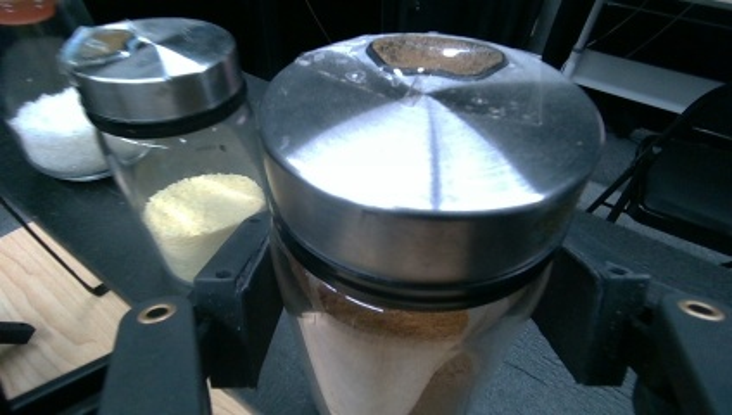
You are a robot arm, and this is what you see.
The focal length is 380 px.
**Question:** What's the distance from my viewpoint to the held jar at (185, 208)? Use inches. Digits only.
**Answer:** 6.0

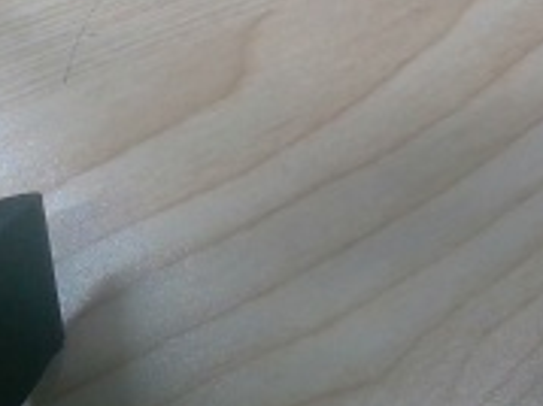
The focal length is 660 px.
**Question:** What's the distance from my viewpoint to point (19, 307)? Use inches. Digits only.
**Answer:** 3.5

